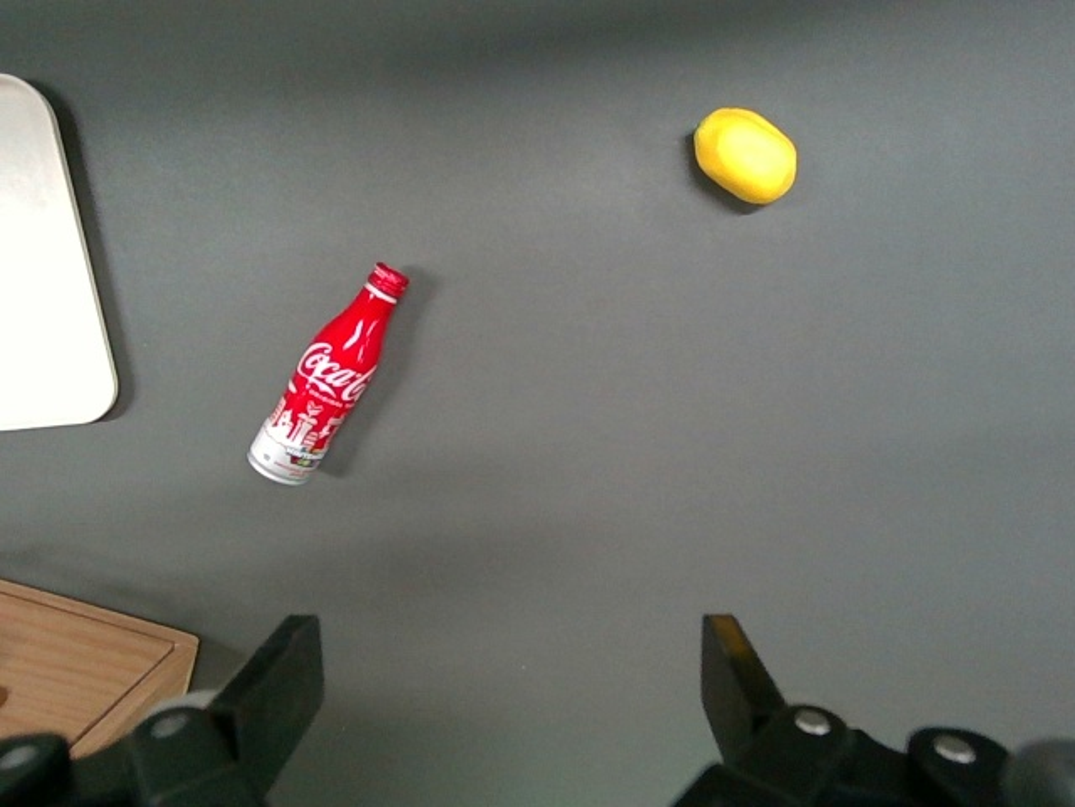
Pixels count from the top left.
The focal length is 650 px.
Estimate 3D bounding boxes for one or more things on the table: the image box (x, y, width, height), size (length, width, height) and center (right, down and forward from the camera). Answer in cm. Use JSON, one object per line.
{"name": "red coca-cola bottle", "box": [249, 262, 159, 222], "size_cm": [19.0, 5.1, 4.6], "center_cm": [-16.0, -2.4, 51.9]}

